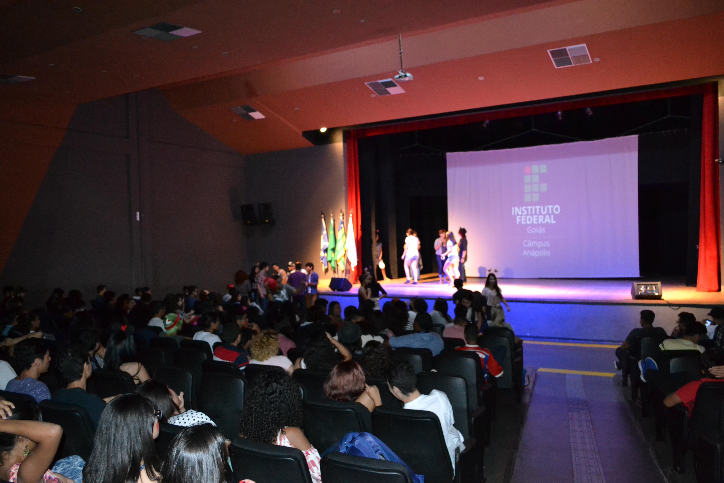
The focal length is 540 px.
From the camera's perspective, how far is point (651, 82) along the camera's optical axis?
8984 mm

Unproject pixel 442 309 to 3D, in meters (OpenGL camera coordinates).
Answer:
(1.00, -0.85, -6.69)

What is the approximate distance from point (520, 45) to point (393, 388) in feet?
22.4

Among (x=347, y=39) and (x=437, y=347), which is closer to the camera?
(x=437, y=347)

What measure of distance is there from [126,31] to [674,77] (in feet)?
27.2

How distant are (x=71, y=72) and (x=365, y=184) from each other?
7545mm

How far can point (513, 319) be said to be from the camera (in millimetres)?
9570

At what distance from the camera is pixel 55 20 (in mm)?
5410

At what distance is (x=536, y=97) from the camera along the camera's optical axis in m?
9.68

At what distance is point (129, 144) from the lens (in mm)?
11109

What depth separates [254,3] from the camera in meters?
5.46

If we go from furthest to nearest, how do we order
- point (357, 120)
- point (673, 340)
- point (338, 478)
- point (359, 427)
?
point (357, 120) → point (673, 340) → point (359, 427) → point (338, 478)

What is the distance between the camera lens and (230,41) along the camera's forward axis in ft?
21.4

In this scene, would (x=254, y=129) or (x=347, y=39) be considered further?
(x=254, y=129)

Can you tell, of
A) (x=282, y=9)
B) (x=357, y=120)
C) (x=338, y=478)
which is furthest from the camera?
(x=357, y=120)

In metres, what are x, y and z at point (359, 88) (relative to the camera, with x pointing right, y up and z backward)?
(-0.05, 2.86, -10.05)

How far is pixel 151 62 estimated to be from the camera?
7.02 metres

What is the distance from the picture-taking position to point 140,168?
11.3 metres

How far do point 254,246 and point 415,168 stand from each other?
4677 millimetres

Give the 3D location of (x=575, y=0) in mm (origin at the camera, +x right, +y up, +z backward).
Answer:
(2767, 3113, -6938)

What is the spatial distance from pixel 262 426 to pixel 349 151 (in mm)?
11006

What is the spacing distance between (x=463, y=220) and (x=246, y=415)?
11470mm

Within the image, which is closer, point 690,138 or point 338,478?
point 338,478
